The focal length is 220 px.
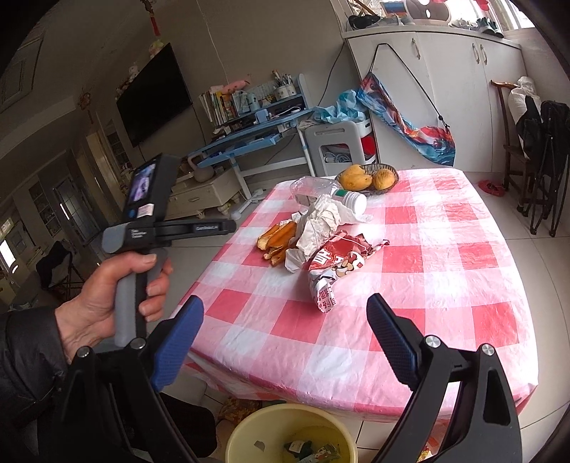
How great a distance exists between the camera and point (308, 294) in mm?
270

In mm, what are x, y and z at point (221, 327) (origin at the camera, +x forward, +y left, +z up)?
(262, 83, -116)

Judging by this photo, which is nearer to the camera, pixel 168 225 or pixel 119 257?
pixel 119 257

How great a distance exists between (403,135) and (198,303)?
1.239m

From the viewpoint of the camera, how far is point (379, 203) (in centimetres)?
38.5

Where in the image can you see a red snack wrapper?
[338,260]

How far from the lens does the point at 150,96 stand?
1529 millimetres

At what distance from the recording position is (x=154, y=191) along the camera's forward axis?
0.189m

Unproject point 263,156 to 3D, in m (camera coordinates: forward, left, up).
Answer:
(1.651, 0.171, 0.656)

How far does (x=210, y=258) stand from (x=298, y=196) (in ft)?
3.219

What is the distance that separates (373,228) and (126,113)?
2.845m

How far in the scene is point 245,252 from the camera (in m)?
0.390

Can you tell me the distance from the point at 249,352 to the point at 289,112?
4.554 ft

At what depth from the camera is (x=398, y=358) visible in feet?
0.239

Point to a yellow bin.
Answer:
(292, 438)

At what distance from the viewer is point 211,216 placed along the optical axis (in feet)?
5.903

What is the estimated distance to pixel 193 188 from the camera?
1645 mm

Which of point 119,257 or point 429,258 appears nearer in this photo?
point 119,257

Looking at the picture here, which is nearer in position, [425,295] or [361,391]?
[361,391]
